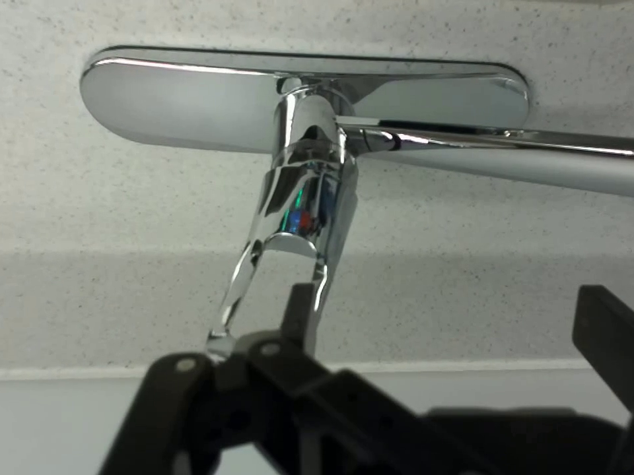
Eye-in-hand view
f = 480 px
**Kindly provide the distance between the spot at (336, 314) and the spot at (60, 73).
A) 0.444 m
B) 0.115 m
C) 0.226 m
D) 0.873 m**
C)

**depth from camera for the spot at (629, 212)
A) 0.654 m
B) 0.360 m**
B)

**Which is farther out, the spot at (170, 152) or the spot at (150, 270)?
A) the spot at (170, 152)
B) the spot at (150, 270)**
B)

